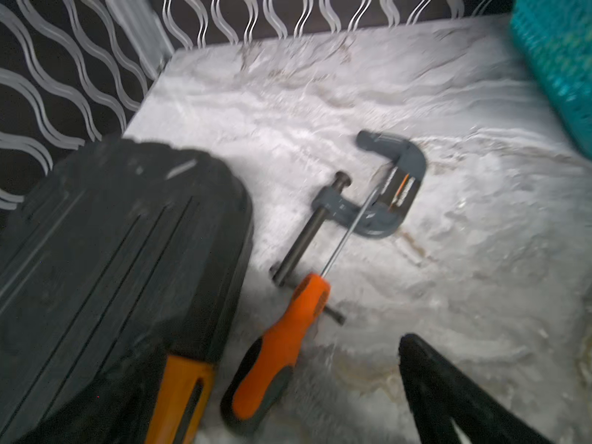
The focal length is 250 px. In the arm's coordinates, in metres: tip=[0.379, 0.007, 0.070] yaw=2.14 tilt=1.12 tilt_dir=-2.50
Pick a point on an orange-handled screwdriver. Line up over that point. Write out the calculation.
Orange-handled screwdriver: at (279, 345)
Spot straight below the gripper: (296, 366)
Offset right in the picture ≈ -0.008 m
Offset up in the picture ≈ 0.008 m
Picture right, in the arm's axes = (cos(yaw), sin(yaw)) = (cos(2.14), sin(2.14)) = (-0.539, 0.842)
Picture up, in the arm's axes = (-sin(yaw), cos(yaw)) = (-0.842, -0.539)
Move = offset right × picture right + offset up × picture up = -0.008 × (-0.539, 0.842) + 0.008 × (-0.842, -0.539) = (-0.002, -0.011) m
New position = tip + move = (0.379, 0.007) + (-0.002, -0.011) = (0.377, -0.004) m
Distance to move = √((-0.002)² + (-0.011)²) = 0.011 m
Lined up already (within 0.02 m)? 0.011 < 0.02, so yes
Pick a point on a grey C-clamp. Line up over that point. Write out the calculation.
Grey C-clamp: at (414, 164)
Spot straight below the gripper: (296, 366)
Offset right in the picture ≈ 0.098 m
Offset up in the picture ≈ 0.129 m
Picture right, in the arm's axes = (cos(yaw), sin(yaw)) = (cos(2.14), sin(2.14)) = (-0.539, 0.842)
Picture up, in the arm's axes = (-sin(yaw), cos(yaw)) = (-0.842, -0.539)
Move = offset right × picture right + offset up × picture up = 0.098 × (-0.539, 0.842) + 0.129 × (-0.842, -0.539) = (-0.161, 0.013) m
New position = tip + move = (0.379, 0.007) + (-0.161, 0.013) = (0.218, 0.020) m
Distance to move = √((-0.161)² + 0.013²) = 0.162 m
Lined up already (within 0.02 m)? 0.162 ≥ 0.02, so no
